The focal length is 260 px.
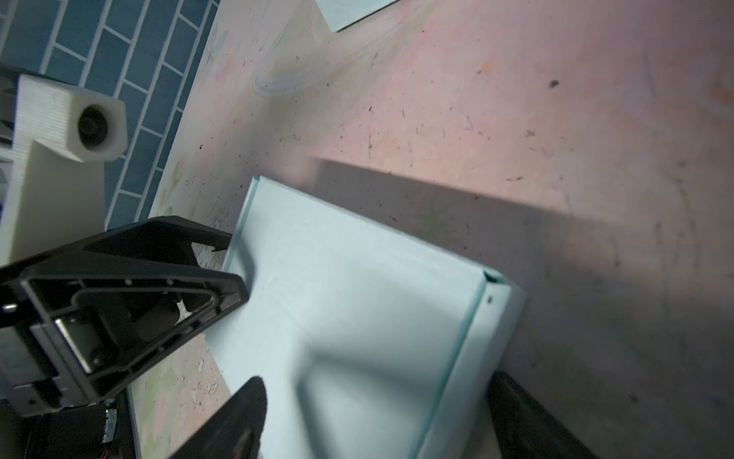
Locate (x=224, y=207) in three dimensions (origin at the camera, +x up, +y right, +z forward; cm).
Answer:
(3.3, -16.4, 28.5)

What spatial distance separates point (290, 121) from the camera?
0.769 ft

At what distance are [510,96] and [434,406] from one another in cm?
12.1

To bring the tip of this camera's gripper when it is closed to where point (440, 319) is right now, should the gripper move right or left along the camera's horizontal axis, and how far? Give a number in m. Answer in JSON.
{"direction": "right", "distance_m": 0.022}

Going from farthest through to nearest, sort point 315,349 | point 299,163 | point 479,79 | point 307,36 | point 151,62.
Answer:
point 151,62, point 307,36, point 299,163, point 479,79, point 315,349

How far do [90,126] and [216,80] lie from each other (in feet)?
1.11

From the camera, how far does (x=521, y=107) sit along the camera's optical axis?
112 mm

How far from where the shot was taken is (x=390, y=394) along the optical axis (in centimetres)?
8.4

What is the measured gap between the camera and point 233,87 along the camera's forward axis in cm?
35.1

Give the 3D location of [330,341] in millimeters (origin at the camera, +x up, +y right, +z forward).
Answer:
(-37, -17, 102)

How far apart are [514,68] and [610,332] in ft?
0.35

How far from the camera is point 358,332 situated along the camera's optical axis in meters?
0.10

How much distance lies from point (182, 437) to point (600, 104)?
37.2 centimetres

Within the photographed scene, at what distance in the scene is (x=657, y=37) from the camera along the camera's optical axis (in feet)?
0.29

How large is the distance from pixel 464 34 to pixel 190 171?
415mm

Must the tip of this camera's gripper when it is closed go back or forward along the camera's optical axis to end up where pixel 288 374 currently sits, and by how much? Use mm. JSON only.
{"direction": "forward", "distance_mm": 18}

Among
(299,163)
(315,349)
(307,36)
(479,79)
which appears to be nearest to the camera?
(315,349)

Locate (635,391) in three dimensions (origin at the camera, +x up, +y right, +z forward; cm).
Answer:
(-4.2, 7.7, 7.6)

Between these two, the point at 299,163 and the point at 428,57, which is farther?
the point at 299,163

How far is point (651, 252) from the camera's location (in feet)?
0.26

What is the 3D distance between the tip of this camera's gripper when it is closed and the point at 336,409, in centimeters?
1.5

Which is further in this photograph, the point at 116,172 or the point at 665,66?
the point at 116,172

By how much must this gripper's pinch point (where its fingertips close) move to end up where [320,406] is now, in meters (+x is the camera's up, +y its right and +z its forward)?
(-0.009, -0.019, 0.005)

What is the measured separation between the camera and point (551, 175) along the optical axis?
0.330 ft

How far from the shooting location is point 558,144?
10.1 cm

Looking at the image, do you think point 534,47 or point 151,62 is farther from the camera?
point 151,62

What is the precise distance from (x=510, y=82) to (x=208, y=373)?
30.0 centimetres
